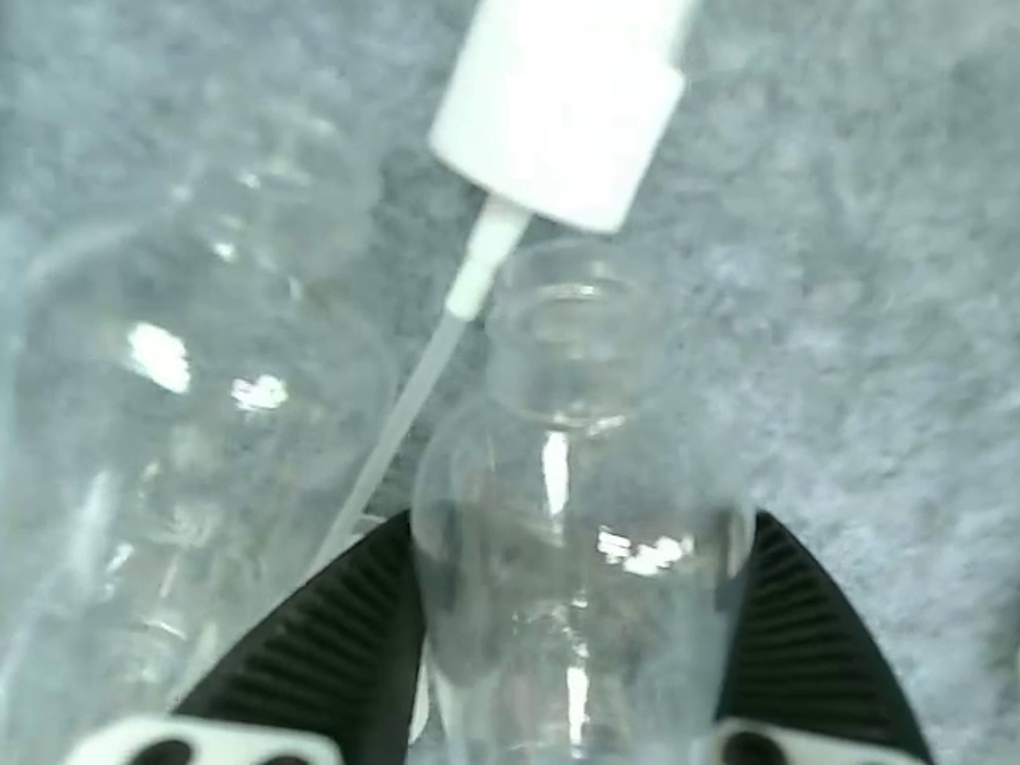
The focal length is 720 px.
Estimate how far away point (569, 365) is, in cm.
10.0
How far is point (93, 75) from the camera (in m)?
0.087
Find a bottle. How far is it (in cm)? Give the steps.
Pixel: (582, 529)
Endpoints: (413, 503), (738, 501)
Apparent size = √((738 − 413)² + (503 − 501)²) = 325 px
Real size ≈ 5.1 cm
Distance from the camera = focal length × real size / apparent size = 720 × 5.1 / 325 = 11.3 cm
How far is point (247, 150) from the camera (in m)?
0.091
